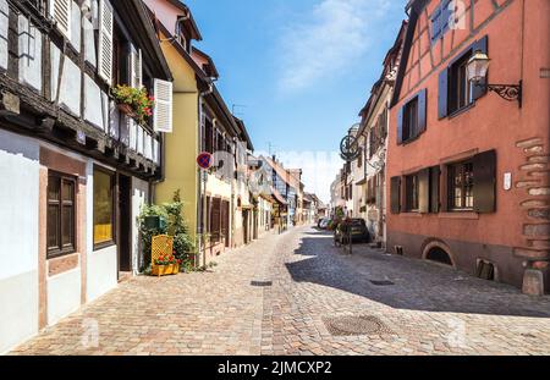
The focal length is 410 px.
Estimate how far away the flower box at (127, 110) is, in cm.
789.5
